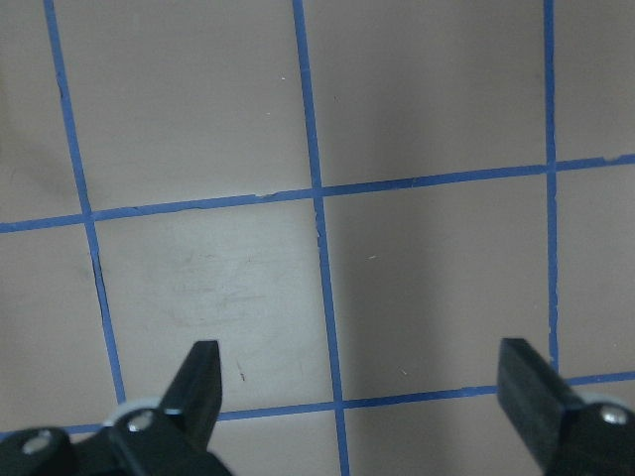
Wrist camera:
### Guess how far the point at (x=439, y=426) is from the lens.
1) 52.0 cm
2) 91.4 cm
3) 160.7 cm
1) 52.0 cm

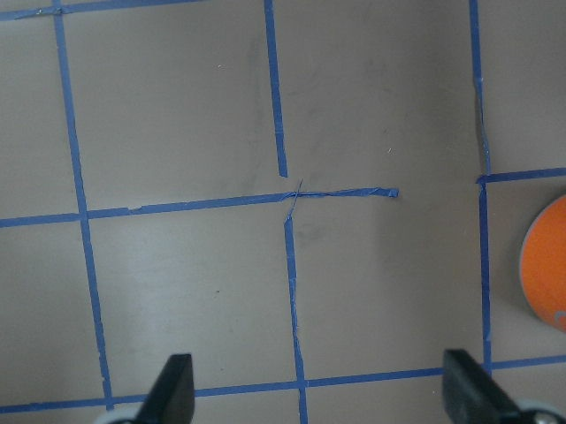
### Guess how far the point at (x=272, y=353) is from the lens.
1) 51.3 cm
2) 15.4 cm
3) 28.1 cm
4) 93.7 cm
1) 51.3 cm

